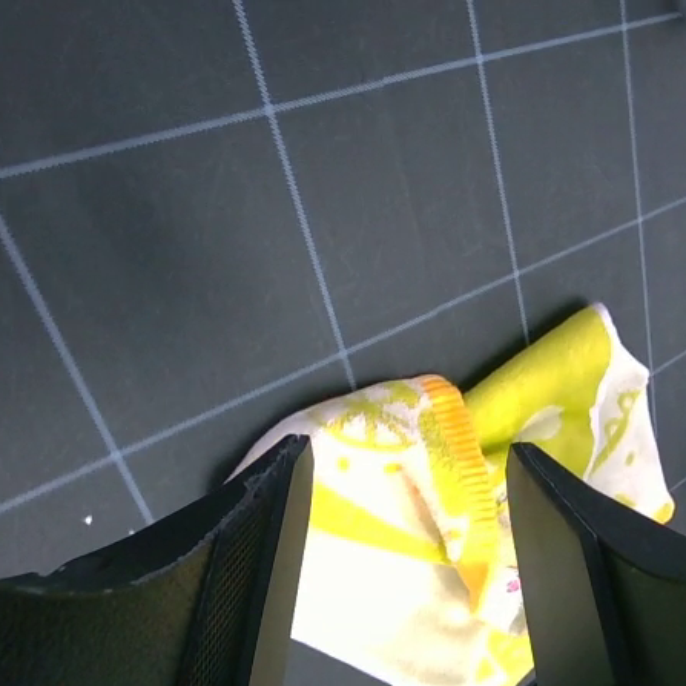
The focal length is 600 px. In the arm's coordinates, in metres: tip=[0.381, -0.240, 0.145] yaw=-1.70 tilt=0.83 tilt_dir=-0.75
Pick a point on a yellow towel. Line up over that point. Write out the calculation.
Yellow towel: pixel (436, 507)
Where the gripper would land: (245, 353)
Offset right in the image ≈ 0.081 m
Offset up in the image ≈ -0.081 m
Image right, in the arm's axes = (cos(yaw), sin(yaw)) = (cos(-1.70), sin(-1.70)) = (-0.129, -0.992)
Image up, in the arm's axes = (-sin(yaw), cos(yaw)) = (0.992, -0.129)
Move = offset right × image right + offset up × image up = 0.081 × (-0.129, -0.992) + (-0.081) × (0.992, -0.129) = (-0.091, -0.070) m
Goal = tip + move = (0.381, -0.240) + (-0.091, -0.070) = (0.290, -0.310) m
Distance to move = √((-0.091)² + (-0.070)²) = 0.115 m
Lined up already (within 0.02 m)? 0.115 ≥ 0.02, so no
